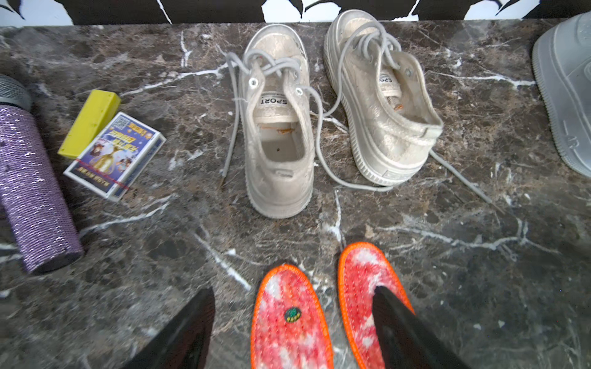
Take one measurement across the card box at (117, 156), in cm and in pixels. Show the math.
True span ≈ 6.4 cm
Edges: (94, 139), (139, 174)
Span in the image = √((139 − 94)² + (174 − 139)²) = 57 px
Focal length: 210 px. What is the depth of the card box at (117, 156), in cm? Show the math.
Distance = focal length × true span / span in the image = 210 × 6.4 / 57 = 23.6 cm
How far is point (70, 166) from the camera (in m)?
0.231
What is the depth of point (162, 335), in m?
0.068
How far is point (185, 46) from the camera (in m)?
0.326
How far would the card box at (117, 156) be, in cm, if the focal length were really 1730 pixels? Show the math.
Distance = focal length × true span / span in the image = 1730 × 6.4 / 57 = 194.2 cm
